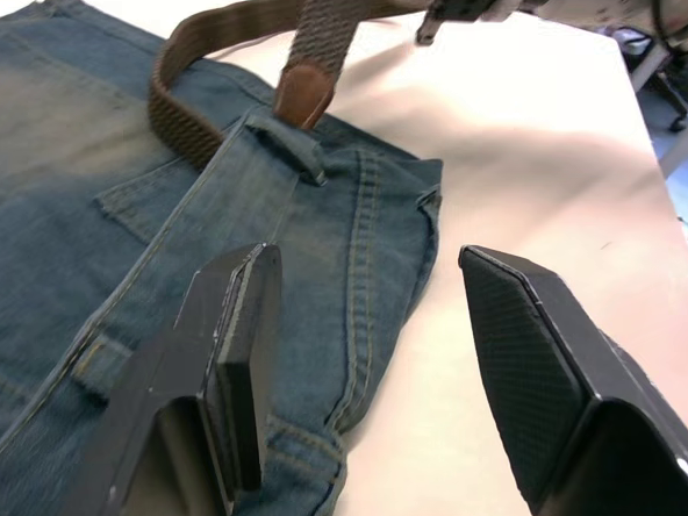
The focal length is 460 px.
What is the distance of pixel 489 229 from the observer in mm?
283

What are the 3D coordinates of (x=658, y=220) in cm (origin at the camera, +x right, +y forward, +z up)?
(21.9, 32.1, 2.6)

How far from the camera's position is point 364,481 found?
0.17m

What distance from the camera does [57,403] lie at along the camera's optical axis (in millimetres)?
154

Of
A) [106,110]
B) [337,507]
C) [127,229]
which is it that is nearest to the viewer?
[337,507]

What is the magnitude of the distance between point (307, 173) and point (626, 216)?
224 millimetres

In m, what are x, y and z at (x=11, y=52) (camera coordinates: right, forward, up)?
(-0.246, 0.329, 0.152)

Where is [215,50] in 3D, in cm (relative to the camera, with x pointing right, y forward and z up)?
(-10.5, 37.0, 16.9)

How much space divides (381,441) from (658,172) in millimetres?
334

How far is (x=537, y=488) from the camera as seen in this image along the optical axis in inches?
2.62

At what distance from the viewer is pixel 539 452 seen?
66mm

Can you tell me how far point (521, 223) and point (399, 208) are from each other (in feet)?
0.28

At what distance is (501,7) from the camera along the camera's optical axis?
0.27m

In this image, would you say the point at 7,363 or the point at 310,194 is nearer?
the point at 7,363

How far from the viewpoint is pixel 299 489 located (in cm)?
14.8

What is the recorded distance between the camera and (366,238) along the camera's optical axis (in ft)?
0.80

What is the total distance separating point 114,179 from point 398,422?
193 millimetres

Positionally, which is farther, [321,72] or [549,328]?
[321,72]

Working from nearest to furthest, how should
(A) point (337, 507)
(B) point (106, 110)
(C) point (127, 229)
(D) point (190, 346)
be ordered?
(D) point (190, 346) < (A) point (337, 507) < (C) point (127, 229) < (B) point (106, 110)

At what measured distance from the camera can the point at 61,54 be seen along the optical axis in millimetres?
339

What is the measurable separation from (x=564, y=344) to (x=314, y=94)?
234mm

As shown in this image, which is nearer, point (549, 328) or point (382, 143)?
point (549, 328)
